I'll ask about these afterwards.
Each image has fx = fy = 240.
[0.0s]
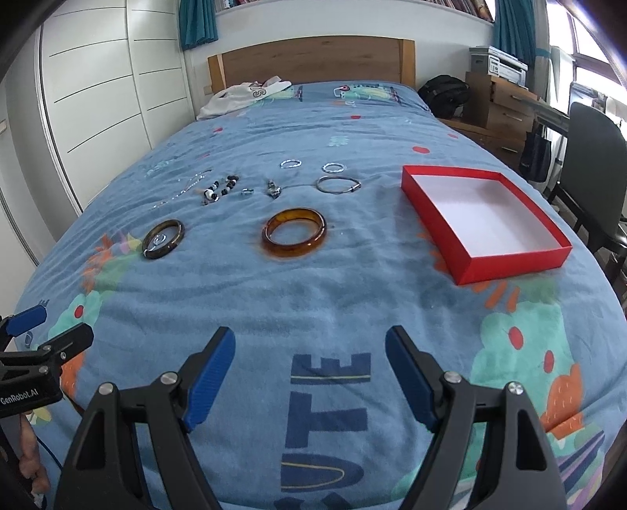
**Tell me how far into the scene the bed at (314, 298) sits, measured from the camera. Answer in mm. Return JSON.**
{"estimate_mm": 217}

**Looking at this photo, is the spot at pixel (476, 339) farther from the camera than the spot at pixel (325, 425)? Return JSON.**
{"estimate": true}

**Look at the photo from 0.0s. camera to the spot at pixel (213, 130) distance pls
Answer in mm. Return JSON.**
{"estimate_mm": 830}

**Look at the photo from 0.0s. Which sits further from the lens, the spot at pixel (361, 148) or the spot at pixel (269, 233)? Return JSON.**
{"estimate": "spot at pixel (361, 148)"}

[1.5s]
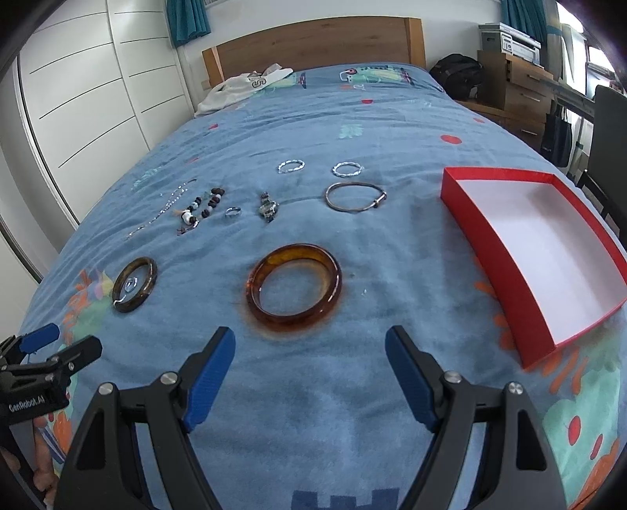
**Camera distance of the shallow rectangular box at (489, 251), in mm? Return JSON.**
{"estimate_mm": 153}

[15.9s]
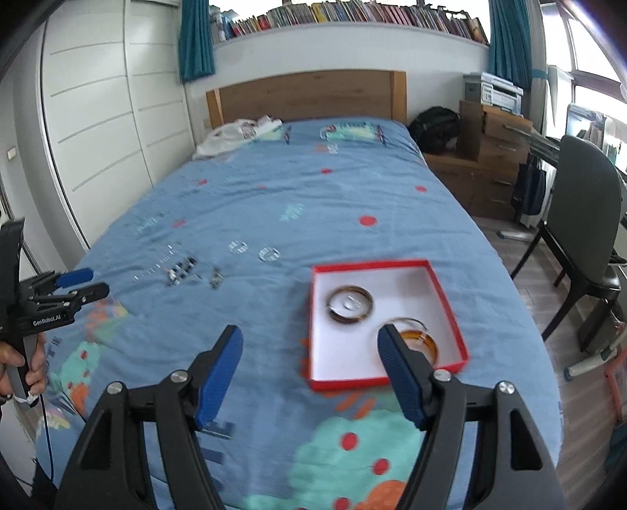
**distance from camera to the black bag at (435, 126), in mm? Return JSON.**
{"estimate_mm": 1249}

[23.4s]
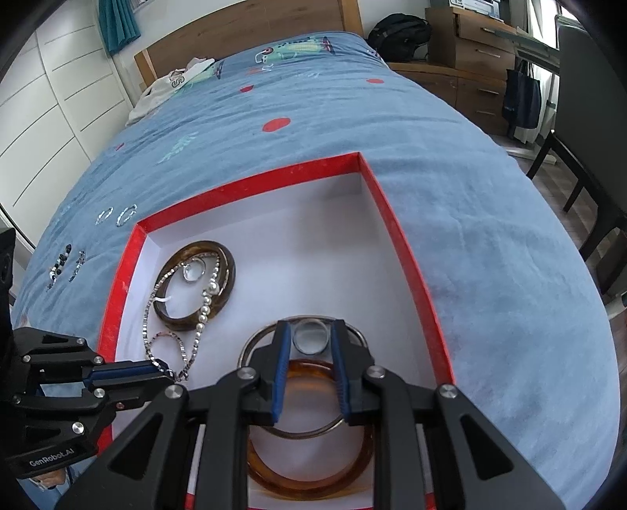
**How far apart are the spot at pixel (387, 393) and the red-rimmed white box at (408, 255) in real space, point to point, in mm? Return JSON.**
{"estimate_mm": 64}

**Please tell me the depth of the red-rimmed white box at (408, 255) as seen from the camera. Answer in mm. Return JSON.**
{"estimate_mm": 107}

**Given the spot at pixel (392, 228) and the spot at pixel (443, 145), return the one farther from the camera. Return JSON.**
{"estimate": "spot at pixel (443, 145)"}

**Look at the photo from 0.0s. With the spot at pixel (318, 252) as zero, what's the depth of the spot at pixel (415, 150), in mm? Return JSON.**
{"estimate_mm": 228}

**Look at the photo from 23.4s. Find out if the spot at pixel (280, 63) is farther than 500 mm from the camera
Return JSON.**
{"estimate": true}

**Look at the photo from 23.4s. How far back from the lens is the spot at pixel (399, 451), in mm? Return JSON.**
{"estimate_mm": 44}

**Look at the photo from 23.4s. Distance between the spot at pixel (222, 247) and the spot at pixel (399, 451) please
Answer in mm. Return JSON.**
{"estimate_mm": 169}

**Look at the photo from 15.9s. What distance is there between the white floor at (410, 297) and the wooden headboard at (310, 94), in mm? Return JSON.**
{"estimate_mm": 1696}

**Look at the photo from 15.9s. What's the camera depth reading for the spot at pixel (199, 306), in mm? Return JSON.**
{"estimate_mm": 408}

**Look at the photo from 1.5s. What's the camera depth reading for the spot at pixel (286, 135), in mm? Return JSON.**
{"estimate_mm": 450}

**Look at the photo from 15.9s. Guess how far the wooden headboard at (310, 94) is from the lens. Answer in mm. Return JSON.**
{"estimate_mm": 1454}

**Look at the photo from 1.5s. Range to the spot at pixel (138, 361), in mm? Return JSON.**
{"estimate_mm": 166}

